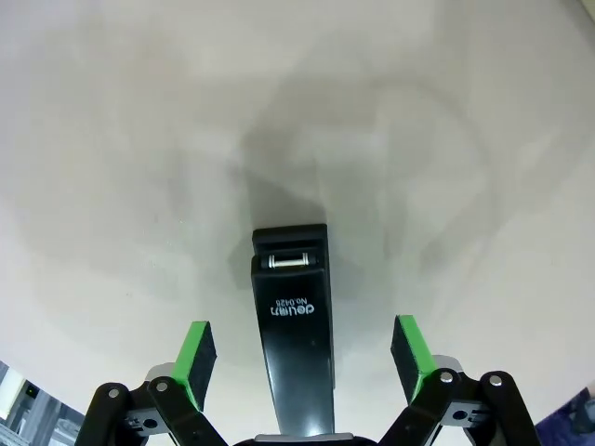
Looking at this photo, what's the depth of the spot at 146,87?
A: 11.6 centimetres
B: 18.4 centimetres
A
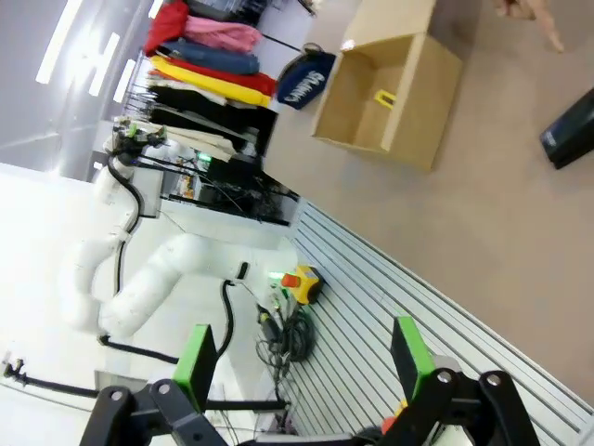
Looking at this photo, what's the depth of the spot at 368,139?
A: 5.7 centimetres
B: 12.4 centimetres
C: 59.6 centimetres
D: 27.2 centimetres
C
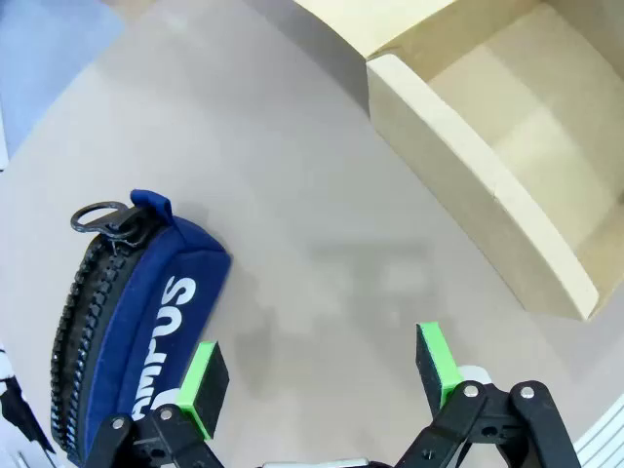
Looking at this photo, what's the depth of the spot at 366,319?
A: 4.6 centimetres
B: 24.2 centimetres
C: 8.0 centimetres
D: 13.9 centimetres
B
